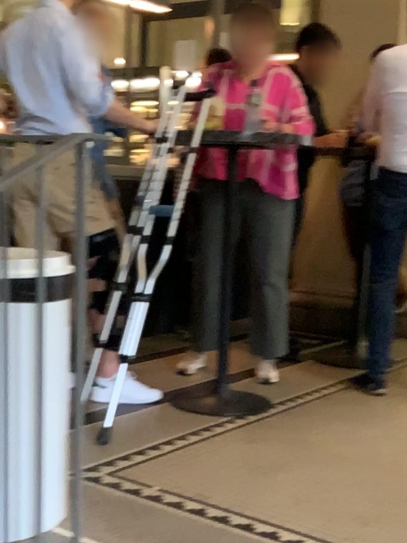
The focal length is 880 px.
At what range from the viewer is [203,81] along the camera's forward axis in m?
4.30

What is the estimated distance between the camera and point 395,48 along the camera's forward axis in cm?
393

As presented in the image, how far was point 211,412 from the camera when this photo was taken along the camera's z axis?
138 inches

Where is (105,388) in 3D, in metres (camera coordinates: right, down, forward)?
(-0.38, 0.45, 3.38)

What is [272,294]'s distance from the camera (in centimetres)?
416

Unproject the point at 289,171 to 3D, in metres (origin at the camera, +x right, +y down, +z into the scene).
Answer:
(0.37, -0.42, 3.81)

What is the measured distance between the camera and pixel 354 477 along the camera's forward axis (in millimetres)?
2788

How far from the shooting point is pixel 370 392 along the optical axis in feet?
12.9

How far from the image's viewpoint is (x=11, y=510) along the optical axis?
2160 millimetres

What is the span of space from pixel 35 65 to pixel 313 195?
204cm

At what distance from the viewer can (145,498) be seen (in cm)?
253

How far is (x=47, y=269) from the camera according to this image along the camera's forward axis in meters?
2.19

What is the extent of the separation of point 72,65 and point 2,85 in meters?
0.35

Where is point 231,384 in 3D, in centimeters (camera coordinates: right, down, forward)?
(13, 51, 397)
